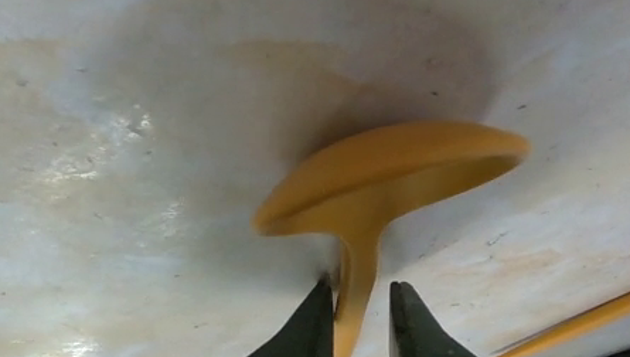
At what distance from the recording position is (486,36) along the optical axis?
0.268 feet

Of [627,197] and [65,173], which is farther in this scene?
[627,197]

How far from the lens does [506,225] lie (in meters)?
0.14

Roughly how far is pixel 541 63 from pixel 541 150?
2.8 centimetres

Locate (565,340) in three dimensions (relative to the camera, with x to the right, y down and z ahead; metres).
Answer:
(0.124, 0.080, 0.289)

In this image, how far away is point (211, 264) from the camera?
0.12 meters

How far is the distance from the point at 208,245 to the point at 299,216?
25 millimetres

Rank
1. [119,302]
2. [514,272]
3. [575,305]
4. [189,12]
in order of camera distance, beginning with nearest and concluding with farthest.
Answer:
[189,12], [119,302], [514,272], [575,305]

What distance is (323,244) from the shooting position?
127mm

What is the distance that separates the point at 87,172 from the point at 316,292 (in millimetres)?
61

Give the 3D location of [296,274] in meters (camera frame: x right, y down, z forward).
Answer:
(-0.004, 0.022, 0.137)

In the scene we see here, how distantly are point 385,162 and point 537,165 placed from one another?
0.146 ft

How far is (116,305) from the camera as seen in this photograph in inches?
5.10

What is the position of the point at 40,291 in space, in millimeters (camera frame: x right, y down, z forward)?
(-51, 21, 116)

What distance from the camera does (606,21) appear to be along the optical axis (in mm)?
85

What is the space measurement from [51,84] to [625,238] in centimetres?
15.8

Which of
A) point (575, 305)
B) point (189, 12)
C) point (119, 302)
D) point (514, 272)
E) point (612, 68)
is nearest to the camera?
point (189, 12)

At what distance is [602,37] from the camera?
3.45 inches

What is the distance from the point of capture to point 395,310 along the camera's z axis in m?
0.12

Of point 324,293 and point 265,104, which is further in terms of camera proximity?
point 324,293

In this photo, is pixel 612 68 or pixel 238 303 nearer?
pixel 612 68

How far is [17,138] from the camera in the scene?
79 millimetres

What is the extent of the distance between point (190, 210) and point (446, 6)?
5.3 centimetres
